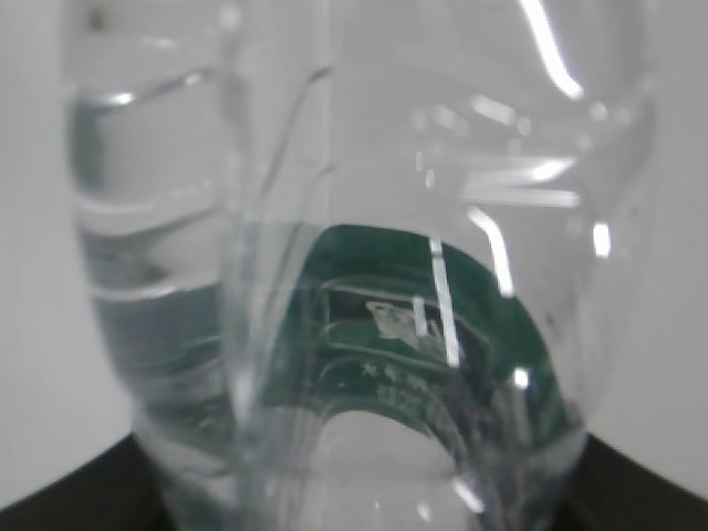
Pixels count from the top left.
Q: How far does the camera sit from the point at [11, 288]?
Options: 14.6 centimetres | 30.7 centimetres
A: 30.7 centimetres
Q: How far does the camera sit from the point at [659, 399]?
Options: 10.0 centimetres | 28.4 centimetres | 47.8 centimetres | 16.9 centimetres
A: 28.4 centimetres
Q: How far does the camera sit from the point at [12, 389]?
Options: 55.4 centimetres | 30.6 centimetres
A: 30.6 centimetres
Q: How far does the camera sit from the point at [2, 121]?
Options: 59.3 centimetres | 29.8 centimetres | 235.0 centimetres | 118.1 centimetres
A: 29.8 centimetres
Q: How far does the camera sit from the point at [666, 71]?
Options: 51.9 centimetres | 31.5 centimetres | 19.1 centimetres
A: 31.5 centimetres
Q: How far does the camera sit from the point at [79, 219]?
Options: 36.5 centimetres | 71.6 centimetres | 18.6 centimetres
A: 36.5 centimetres
